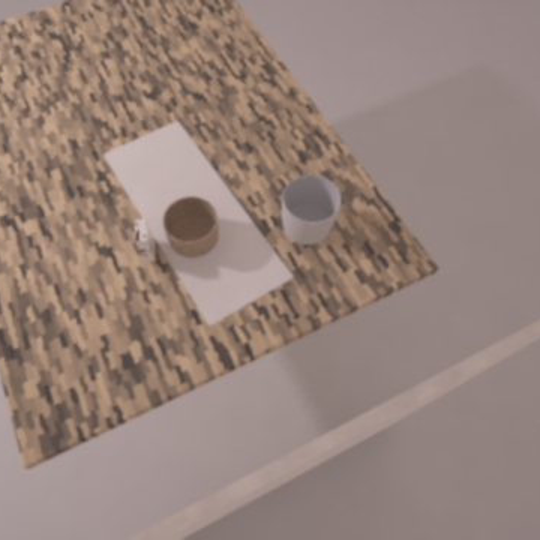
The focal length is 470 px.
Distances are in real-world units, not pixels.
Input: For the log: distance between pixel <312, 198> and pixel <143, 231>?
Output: 38.7 cm.
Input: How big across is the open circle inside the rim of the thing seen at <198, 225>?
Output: 11.1 cm.
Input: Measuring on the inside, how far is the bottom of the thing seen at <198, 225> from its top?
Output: 6.6 cm.
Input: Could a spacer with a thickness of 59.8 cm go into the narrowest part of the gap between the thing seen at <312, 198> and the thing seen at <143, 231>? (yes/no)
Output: No.
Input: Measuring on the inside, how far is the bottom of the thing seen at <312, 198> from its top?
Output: 9.7 cm.
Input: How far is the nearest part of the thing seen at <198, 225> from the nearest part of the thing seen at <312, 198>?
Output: 13.9 cm.
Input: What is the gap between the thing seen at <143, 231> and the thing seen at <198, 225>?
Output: 3.1 cm.
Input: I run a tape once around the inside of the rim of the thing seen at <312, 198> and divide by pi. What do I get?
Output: 11.7 cm.
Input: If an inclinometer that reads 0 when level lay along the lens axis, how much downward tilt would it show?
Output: 63°.
